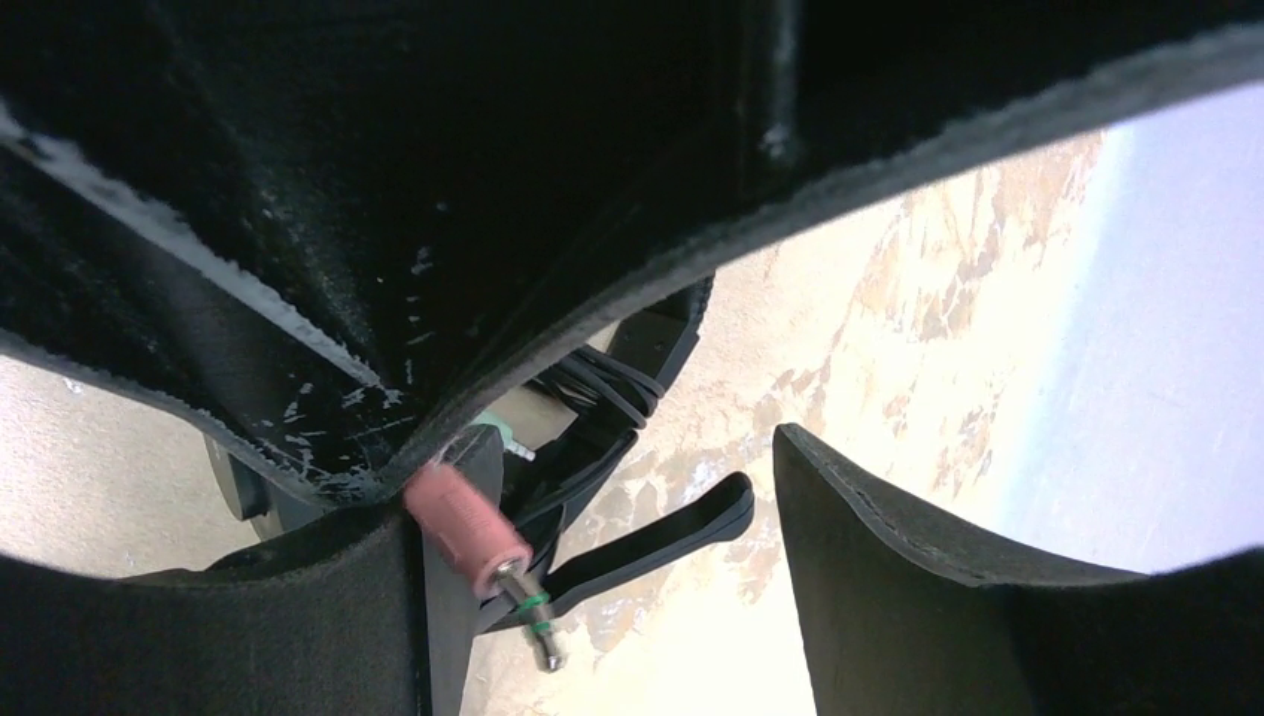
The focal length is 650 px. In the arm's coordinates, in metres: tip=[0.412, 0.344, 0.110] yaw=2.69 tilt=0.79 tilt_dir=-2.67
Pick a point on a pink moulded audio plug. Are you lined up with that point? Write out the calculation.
Pink moulded audio plug: at (480, 545)
Spot straight below the gripper: (497, 343)
Gap right in the picture ≈ -0.047 m
Gap up in the picture ≈ 0.006 m, after correcting for the viewing angle (in raw pixels, the point is below the landing spot)
Picture right, in the arm's axes = (cos(yaw), sin(yaw)) = (cos(2.69), sin(2.69)) = (-0.900, 0.436)
Picture up, in the arm's axes = (-sin(yaw), cos(yaw)) = (-0.436, -0.900)
Move = gap right × picture right + gap up × picture up = -0.047 × (-0.900, 0.436) + 0.006 × (-0.436, -0.900) = (0.040, -0.026) m
Target = tip + move = (0.412, 0.344) + (0.040, -0.026) = (0.452, 0.318) m
Distance to move = √(0.040² + (-0.026)²) = 0.048 m
Lined up (within 0.02 m)? 0.048 ≥ 0.02, so no
